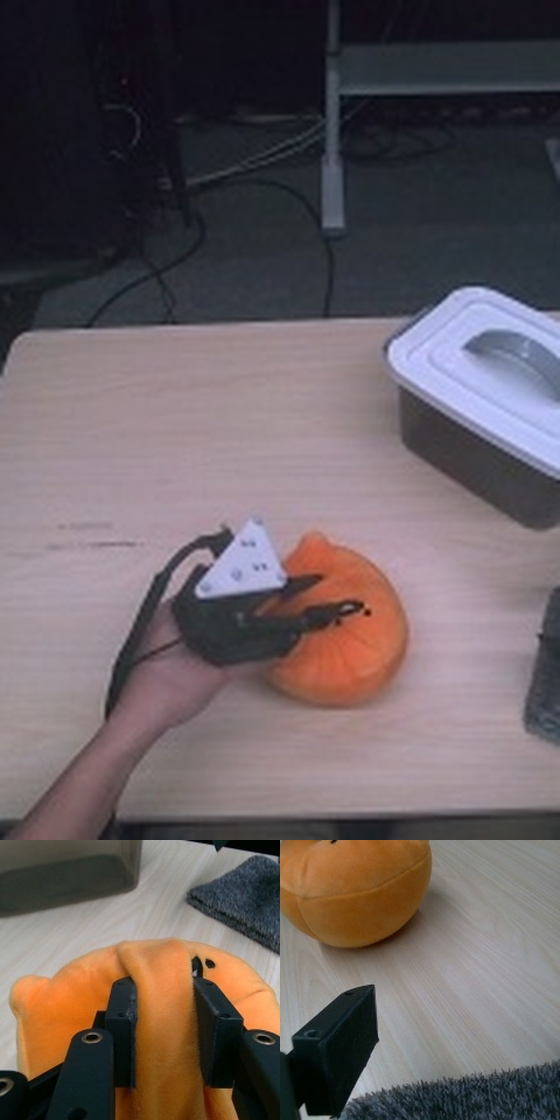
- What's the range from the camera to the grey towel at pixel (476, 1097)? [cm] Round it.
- About 13 cm from the camera.
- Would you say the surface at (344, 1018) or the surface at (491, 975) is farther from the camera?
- My answer is the surface at (491, 975).
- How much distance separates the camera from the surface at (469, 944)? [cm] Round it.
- Estimated at 23 cm.
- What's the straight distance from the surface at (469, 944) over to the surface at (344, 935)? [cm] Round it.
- ~11 cm
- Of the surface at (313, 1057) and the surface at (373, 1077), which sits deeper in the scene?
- I think the surface at (373, 1077).
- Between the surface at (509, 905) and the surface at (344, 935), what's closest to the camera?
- It's the surface at (344, 935).
